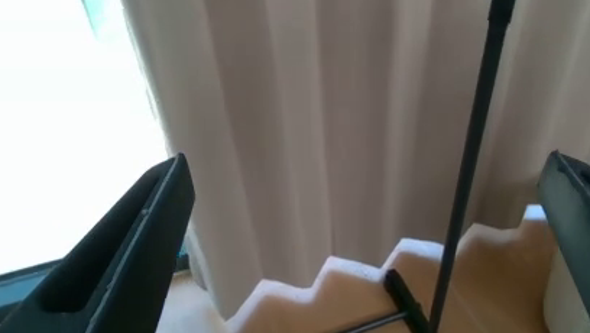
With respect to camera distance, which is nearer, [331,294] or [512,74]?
[512,74]

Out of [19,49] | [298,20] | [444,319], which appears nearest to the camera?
[298,20]

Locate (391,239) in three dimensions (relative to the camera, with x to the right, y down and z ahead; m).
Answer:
(0.247, 0.187, 1.188)

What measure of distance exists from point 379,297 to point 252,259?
1.121ft

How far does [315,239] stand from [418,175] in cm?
29.0

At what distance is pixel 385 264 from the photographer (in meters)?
1.248

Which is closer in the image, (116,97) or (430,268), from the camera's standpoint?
(116,97)

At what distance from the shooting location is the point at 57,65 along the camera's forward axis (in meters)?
0.967

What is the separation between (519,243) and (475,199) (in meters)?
0.226

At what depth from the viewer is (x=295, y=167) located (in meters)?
0.938

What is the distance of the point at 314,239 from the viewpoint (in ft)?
3.616

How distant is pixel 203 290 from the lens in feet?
4.018

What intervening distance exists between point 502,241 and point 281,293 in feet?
2.098

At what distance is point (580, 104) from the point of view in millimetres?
1092

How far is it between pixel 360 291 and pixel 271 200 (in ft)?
1.284

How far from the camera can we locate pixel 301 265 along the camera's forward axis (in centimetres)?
111.3

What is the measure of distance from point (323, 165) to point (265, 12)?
15.21 inches

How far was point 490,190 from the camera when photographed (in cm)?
120.6

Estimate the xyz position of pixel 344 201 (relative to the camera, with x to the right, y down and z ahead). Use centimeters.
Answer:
(11.8, 8.3, 109.9)

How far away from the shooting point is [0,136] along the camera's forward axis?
101.9 cm

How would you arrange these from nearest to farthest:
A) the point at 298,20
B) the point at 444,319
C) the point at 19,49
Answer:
the point at 298,20 < the point at 19,49 < the point at 444,319

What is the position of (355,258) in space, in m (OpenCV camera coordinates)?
(0.157, 0.239, 1.213)

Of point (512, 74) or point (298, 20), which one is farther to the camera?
point (512, 74)
